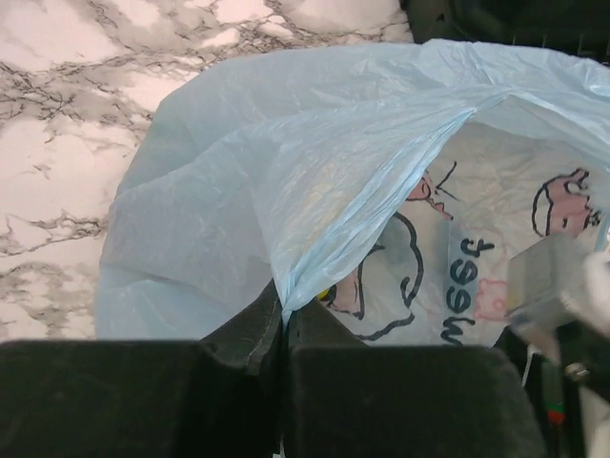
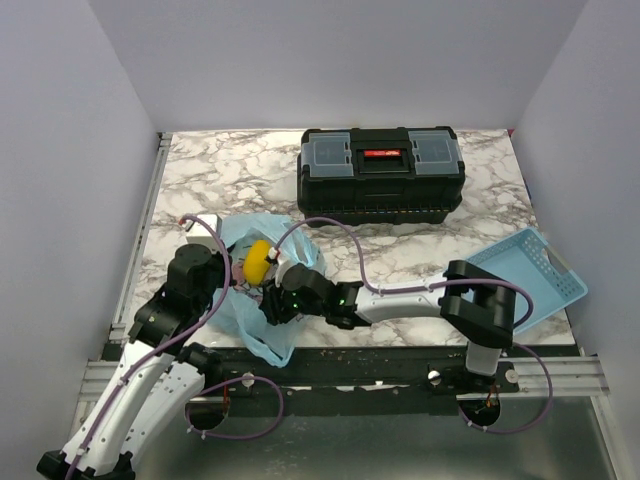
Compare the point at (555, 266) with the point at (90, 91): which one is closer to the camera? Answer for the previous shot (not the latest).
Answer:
point at (555, 266)
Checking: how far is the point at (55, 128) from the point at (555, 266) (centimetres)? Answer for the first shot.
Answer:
39.0
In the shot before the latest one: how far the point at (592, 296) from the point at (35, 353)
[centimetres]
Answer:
13.6
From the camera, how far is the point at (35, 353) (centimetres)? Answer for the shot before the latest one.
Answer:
3.3
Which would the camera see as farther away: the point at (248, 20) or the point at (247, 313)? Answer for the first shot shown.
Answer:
point at (248, 20)
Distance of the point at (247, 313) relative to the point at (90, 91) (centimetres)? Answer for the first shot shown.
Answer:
34.6
